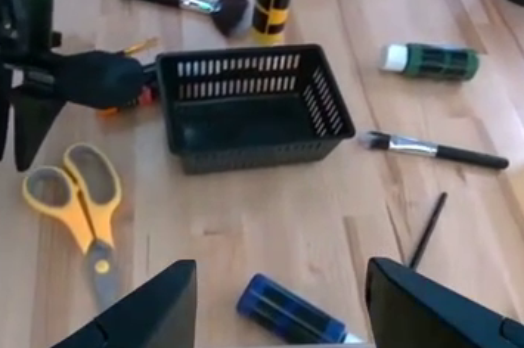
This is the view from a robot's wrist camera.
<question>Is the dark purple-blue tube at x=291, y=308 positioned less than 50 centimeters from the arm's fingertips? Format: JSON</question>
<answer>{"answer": true}</answer>
